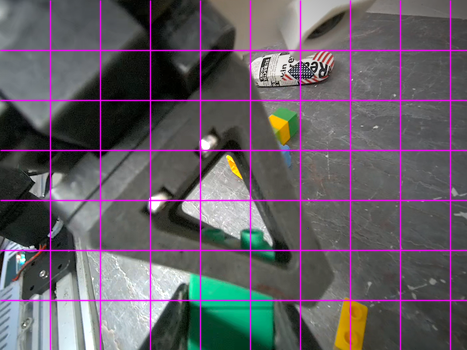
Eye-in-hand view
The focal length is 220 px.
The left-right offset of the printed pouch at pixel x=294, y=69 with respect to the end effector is 0.103 m to the right.
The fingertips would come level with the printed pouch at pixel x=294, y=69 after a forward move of 0.358 m.
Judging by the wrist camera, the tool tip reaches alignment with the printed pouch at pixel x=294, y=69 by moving up.
